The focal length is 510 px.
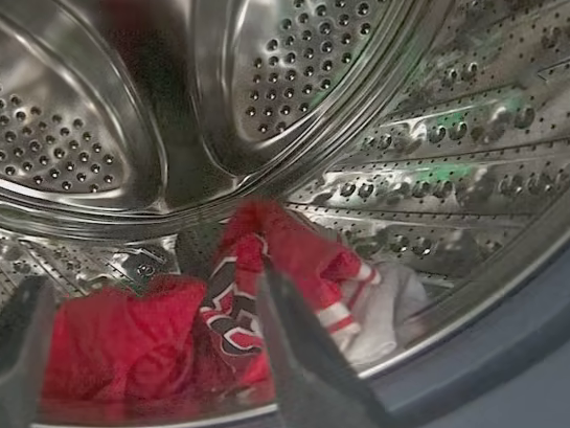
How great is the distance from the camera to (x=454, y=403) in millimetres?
227

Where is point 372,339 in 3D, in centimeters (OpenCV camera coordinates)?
(4.2, 6.2, 26.5)

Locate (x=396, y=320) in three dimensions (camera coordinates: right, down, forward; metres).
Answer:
(0.053, 0.053, 0.269)

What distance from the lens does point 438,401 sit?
231 millimetres

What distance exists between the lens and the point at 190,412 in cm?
23.6

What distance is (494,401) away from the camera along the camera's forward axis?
219 mm

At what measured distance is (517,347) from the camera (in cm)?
22.7

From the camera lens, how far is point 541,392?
0.211 meters

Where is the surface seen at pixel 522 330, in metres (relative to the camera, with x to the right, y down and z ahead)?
(0.094, 0.048, 0.231)

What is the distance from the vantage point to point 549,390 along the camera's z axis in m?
0.209

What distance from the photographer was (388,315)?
27.1 centimetres

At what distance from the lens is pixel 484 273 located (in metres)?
0.265
